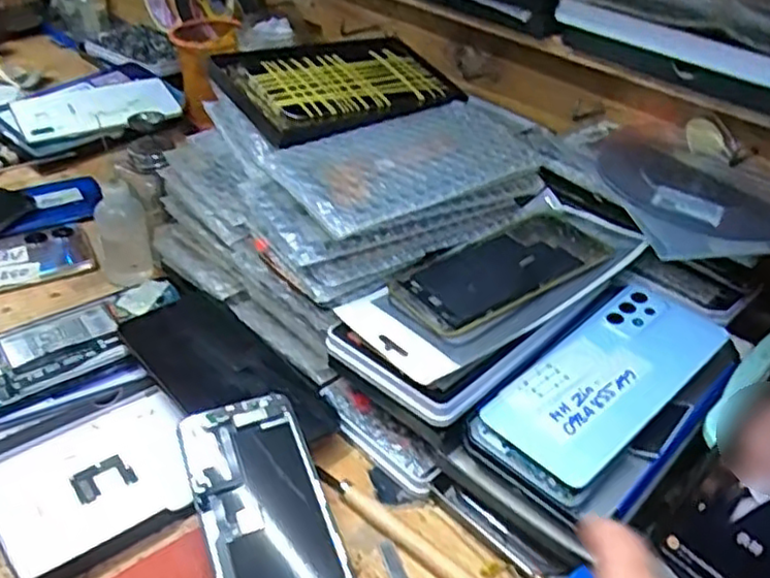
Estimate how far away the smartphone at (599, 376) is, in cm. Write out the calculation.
Opposite edges: (525, 457), (678, 304)
True span across the view ≈ 12.8 cm
Span in pixels = √((678 - 525)² + (457 - 304)²) = 216 px
Focal length ≈ 690 px
Depth = focal length × true span / span in pixels = 690 × 12.8 / 216 = 40.9 cm
